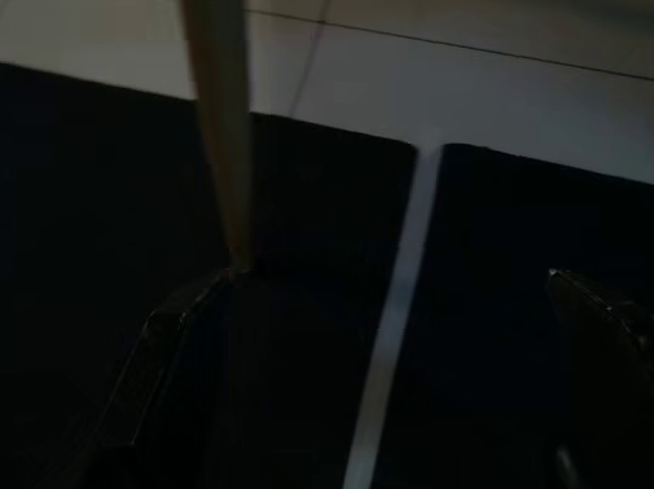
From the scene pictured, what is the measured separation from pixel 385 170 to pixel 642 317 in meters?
0.582

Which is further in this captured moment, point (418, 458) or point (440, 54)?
point (440, 54)

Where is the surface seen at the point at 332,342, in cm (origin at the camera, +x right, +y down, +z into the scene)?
(0.6, 11.2, 60.6)

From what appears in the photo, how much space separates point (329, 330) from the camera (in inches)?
23.97

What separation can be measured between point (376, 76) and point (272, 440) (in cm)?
47.5

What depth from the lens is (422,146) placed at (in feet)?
2.161

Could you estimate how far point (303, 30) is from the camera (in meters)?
0.726

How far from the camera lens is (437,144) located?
0.659 m

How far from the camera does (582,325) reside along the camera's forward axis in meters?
0.093

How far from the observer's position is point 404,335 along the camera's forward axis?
601mm

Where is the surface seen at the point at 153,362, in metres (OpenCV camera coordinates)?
(-0.025, 0.017, 0.078)

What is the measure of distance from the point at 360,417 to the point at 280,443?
0.304ft

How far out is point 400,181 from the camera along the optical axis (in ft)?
2.123

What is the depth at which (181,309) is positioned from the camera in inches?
3.47

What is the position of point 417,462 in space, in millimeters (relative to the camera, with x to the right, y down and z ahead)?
(99, 237, 569)

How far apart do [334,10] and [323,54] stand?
0.076 m

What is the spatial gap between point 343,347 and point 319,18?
0.458 metres

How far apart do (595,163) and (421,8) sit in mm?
323

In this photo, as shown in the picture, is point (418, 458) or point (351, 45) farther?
point (351, 45)

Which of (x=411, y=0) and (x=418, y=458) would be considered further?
(x=411, y=0)

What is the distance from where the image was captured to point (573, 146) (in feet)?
2.120
